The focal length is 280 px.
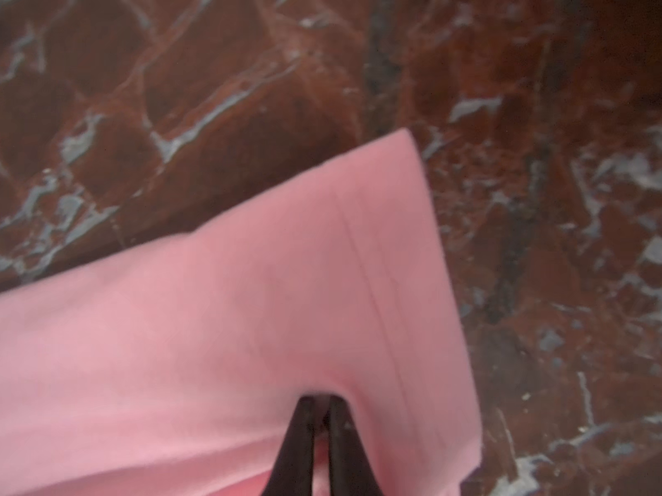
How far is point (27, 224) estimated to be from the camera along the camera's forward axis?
0.087 m

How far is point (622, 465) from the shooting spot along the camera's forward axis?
0.102 m

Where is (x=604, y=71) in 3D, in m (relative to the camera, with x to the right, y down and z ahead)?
(0.078, -0.047, 0.083)

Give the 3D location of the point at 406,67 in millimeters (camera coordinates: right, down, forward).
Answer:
(22, -49, 82)

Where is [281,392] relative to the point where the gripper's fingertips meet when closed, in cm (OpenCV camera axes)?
(-1.2, -0.5, 0.0)

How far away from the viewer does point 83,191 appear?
0.086 metres

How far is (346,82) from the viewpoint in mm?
82

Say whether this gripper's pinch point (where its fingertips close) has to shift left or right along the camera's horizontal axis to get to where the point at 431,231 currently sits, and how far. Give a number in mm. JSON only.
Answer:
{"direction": "right", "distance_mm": 36}

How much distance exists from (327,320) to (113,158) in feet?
0.270

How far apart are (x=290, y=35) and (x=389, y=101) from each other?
3.4 centimetres

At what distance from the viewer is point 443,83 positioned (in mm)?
83

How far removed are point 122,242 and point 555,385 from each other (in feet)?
0.495

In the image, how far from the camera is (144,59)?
0.080 m

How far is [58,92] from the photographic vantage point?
0.081 metres

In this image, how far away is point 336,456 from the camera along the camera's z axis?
0.222 feet

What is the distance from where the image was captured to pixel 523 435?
0.100m

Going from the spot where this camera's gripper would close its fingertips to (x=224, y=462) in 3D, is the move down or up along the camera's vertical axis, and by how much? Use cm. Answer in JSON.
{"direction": "down", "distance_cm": 2.2}

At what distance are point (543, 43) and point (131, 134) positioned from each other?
123mm

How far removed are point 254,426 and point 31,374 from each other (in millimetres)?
76

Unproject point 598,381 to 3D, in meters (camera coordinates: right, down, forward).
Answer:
(0.090, 0.042, 0.097)

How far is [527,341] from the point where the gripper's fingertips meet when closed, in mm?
73
